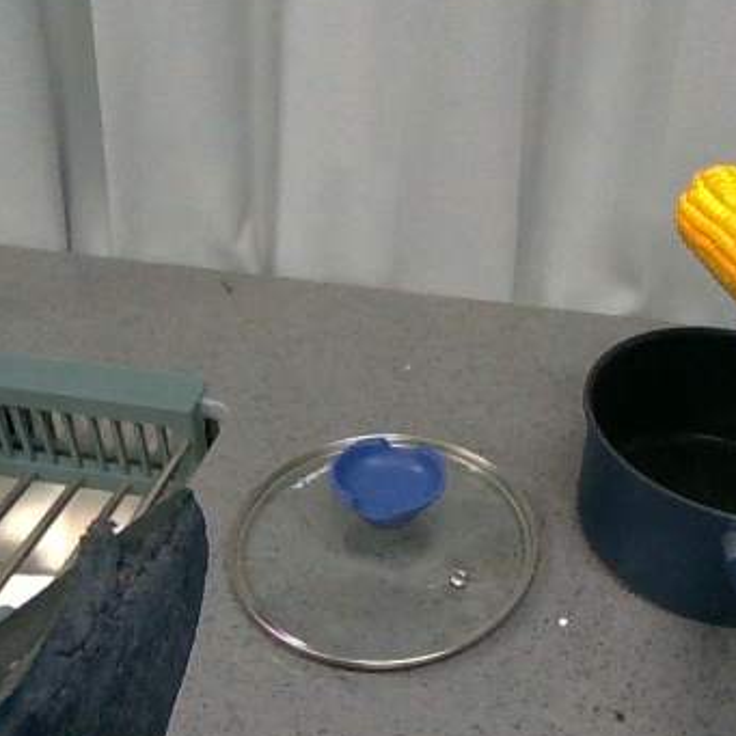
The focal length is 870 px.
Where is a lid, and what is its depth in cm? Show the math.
Position in the image: (400, 590)
Edges: (232, 552), (536, 552)
Apparent size = 536 - 232 = 304 px
Actual size ≈ 16.6 cm
Distance from the camera = focal length * actual size / apparent size = 870 * 16.6 / 304 = 47.5 cm
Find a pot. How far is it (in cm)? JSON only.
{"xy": [730, 486], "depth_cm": 53.2}
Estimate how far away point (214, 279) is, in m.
0.724
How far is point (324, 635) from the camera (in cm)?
42.6
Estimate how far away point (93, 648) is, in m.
0.073
